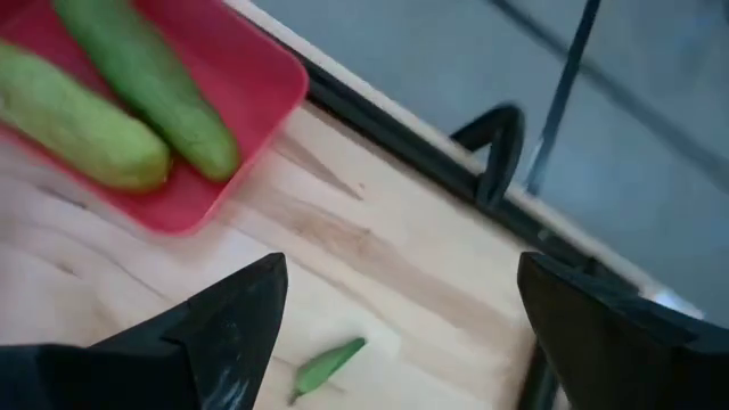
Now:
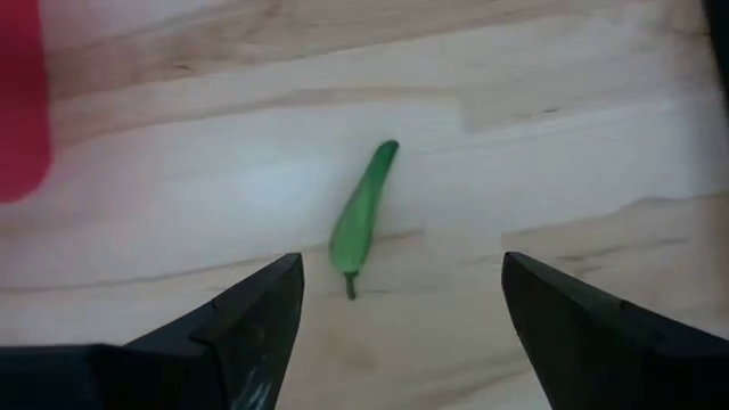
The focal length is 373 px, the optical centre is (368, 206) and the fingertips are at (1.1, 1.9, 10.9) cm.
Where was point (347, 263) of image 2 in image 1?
[304, 385]
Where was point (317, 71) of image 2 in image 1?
[355, 279]
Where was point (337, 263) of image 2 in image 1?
[299, 382]
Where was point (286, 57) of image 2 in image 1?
[347, 262]
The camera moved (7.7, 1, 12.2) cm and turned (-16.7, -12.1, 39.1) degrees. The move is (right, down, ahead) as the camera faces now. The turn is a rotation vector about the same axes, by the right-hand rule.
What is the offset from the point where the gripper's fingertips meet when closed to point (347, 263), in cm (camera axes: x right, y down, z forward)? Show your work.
Match in image 1: (304, 385)
Lens distortion: small
With the camera's turn undone = (304, 385) rotated by (16.7, 12.1, -39.1) degrees = (463, 248)
Shift in x = 463 − 347 = 116 px
Pixels from centre = 463 − 368 = 95 px
Depth = (focal length × move right − pixels from centre × move ahead) / shift = (373 × 7.7 − 95 × 12.2) / 116 = (2872.1 − 1159) / 116 = 1713.1 / 116 = 14.8 cm
Right of the camera = (x − centre x) × depth / focal length = (347 − 368) × 14.8 / 373 = -0.8 cm
Down from the camera = (y − centre y) × depth / focal length = (263 − 206) × 14.8 / 373 = 2.3 cm
Offset = (right, down, depth) − fingertips = (-0.8, 2.3, 14.8) − (1.1, 1.9, 10.9) = (-1.9, 0.4, 3.9) cm
If I closed now, would that point be between the fingertips? no
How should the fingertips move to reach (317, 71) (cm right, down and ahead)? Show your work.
Match in image 1: (355, 279)
Lens distortion: small
With the camera's turn undone = (355, 279) rotated by (16.7, 12.1, -39.1) degrees = (442, 143)
Shift in x = 442 − 317 = 125 px
Pixels from centre = 442 − 368 = 74 px
Depth = (focal length × move right − pixels from centre × move ahead) / shift = (373 × 7.7 − 74 × 12.2) / 125 = (2872.1 − 902.8) / 125 = 1969.3 / 125 = 15.8 cm
Right of the camera = (x − centre x) × depth / focal length = (317 − 368) × 15.8 / 373 = -2.2 cm
Down from the camera = (y − centre y) × depth / focal length = (71 − 206) × 15.8 / 373 = -5.7 cm
Offset = (right, down, depth) − fingertips = (-2.2, -5.7, 15.8) − (1.1, 1.9, 10.9) = (-3.3, -7.6, 4.9) cm
If I closed now, would that point be between the fingertips? no
